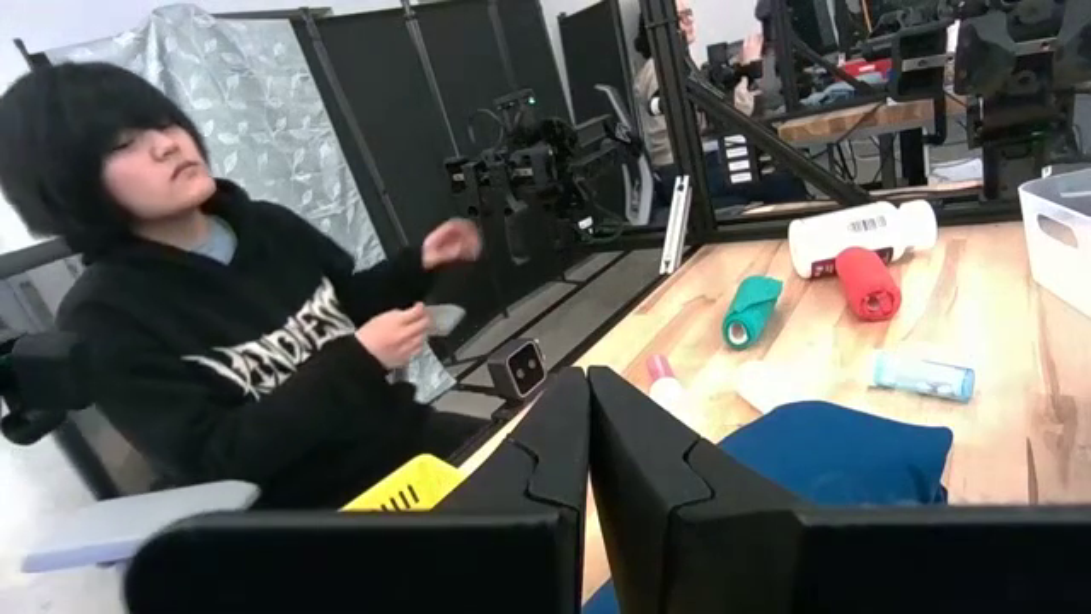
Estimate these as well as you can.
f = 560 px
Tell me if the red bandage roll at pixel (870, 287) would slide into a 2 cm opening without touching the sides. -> No.
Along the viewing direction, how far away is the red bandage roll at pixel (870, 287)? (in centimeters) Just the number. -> 50.2
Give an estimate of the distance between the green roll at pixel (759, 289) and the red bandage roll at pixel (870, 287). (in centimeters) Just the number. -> 9.5
